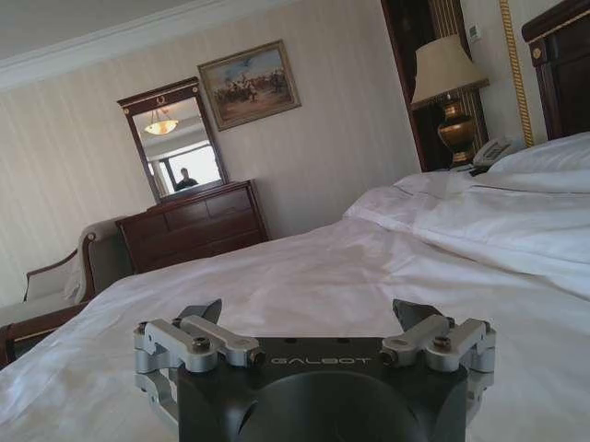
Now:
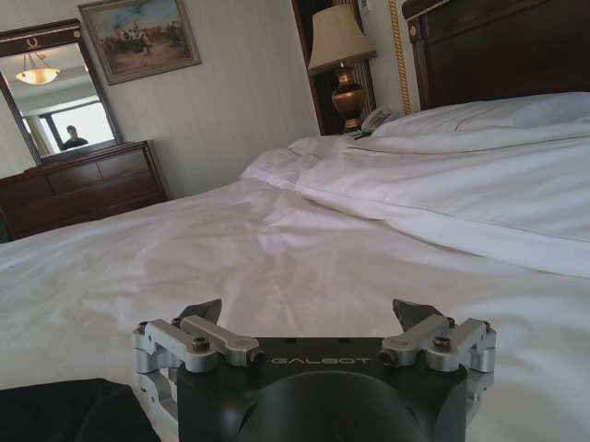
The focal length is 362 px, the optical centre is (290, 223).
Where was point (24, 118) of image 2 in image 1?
[149, 162]
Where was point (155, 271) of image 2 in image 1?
[272, 319]
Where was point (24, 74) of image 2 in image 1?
[151, 126]
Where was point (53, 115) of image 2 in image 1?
[171, 159]
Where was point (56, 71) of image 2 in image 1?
[175, 122]
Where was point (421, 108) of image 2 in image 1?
[549, 137]
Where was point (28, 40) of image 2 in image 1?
[157, 98]
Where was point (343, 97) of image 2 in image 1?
[450, 129]
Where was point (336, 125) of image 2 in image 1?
[439, 160]
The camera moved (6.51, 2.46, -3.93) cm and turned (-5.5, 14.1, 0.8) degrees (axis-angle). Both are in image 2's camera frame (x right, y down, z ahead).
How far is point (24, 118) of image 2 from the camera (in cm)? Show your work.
In image 1: (149, 162)
Lens distortion: small
With the camera's turn undone = (149, 162) rotated by (5.5, -14.1, -0.8) degrees = (27, 117)
Shift in x = 27 - 24 = 3 px, too small to triangulate
Estimated depth: about 283.9 cm
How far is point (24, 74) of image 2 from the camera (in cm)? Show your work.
In image 1: (151, 126)
Lens distortion: small
With the camera's turn undone = (151, 126) rotated by (5.5, -14.1, -0.8) degrees = (26, 73)
Shift in x = 26 - 24 = 2 px, too small to triangulate
Estimated depth: about 277.2 cm
